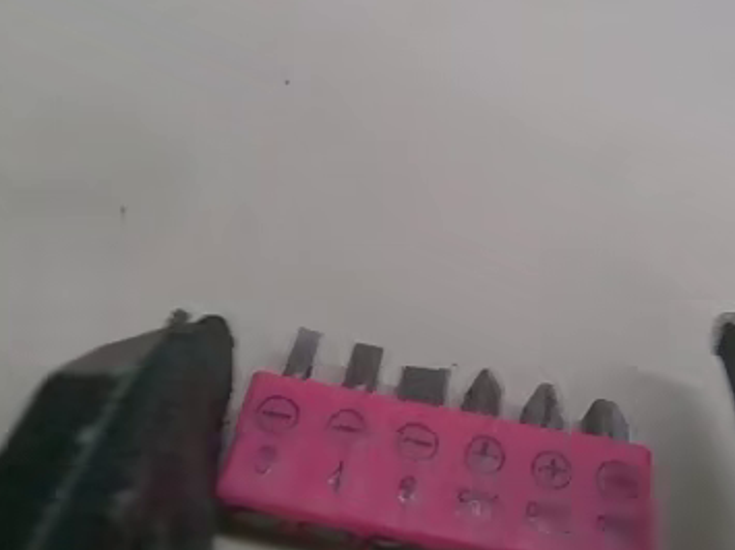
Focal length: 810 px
How much further away from here is the surface at (x=199, y=271) than the pink bit holder seen at (x=431, y=476)?
a: 4.7 centimeters
b: 1.4 centimeters
c: 2.6 centimeters
c

Between the surface at (x=394, y=311) and the surface at (x=353, y=431), which is further from where the shot was taken?
a: the surface at (x=394, y=311)
b: the surface at (x=353, y=431)
a

distance from camera to the surface at (x=133, y=247)?
a: 22.1 centimeters
b: 12.0 centimeters
b

The pink bit holder seen at (x=431, y=476) from the surface at (x=199, y=271), distance?
a: 1.5 centimeters
b: 3.2 centimeters
c: 2.2 centimeters
d: 4.7 centimeters
d

What's the range from the camera to the surface at (x=292, y=398)?
a: 9.7 centimeters
b: 5.3 centimeters
c: 17.7 centimeters
a

I'd like the distance from the camera to the surface at (x=665, y=373).
a: 33.9 centimeters
b: 59.5 centimeters
c: 11.0 centimeters
d: 19.3 centimeters
c

How far back from the lens is the surface at (x=439, y=273)?
a: 12.1 centimeters
b: 18.8 centimeters
c: 5.1 centimeters
d: 7.8 centimeters
a

Measure how far the surface at (x=292, y=398) and the surface at (x=394, y=311) are from each other. Use cm.
2.4 centimeters.

